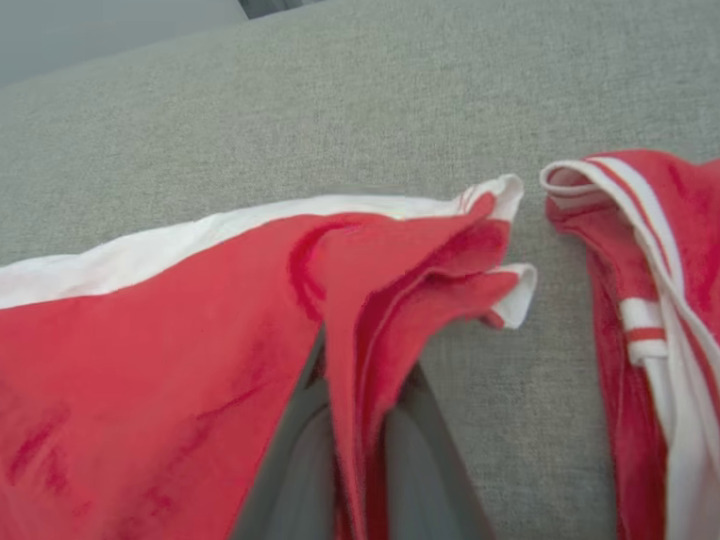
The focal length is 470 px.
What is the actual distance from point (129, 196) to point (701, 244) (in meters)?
0.24

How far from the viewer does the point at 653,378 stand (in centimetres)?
12.0

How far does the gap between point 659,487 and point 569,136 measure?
12.7 centimetres

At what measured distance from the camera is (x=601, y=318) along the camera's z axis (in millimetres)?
155

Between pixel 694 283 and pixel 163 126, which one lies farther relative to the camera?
pixel 163 126

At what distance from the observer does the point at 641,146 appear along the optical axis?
176 millimetres

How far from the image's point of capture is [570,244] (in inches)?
6.66

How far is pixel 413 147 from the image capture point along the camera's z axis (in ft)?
0.66

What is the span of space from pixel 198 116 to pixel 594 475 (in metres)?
0.24

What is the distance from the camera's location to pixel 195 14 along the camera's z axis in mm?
562

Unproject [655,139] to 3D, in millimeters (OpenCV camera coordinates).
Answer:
(110, -49, 176)

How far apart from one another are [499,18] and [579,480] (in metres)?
0.20

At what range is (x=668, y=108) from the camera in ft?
0.59

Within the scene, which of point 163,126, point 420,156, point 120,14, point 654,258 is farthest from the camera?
point 120,14

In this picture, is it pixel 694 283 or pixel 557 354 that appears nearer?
pixel 694 283

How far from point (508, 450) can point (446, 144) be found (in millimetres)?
121

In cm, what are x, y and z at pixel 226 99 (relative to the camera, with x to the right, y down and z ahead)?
(-7.1, -9.1, 24.6)

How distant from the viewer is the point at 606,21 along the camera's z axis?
0.670 ft

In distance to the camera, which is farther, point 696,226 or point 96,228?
point 96,228

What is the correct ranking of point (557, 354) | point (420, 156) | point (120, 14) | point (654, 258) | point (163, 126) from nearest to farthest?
point (654, 258) → point (557, 354) → point (420, 156) → point (163, 126) → point (120, 14)

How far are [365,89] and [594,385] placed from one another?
160 mm

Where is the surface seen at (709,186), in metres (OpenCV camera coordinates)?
(0.095, -0.023, 0.128)

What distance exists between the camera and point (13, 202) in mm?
261
